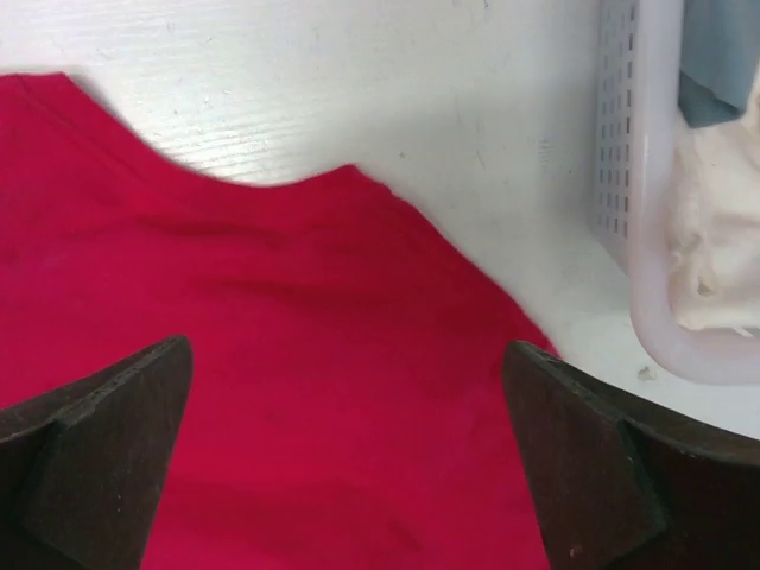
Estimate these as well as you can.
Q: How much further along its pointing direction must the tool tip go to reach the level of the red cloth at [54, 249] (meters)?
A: 0.093 meters
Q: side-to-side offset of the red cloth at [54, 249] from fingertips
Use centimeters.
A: 14.5 centimeters left
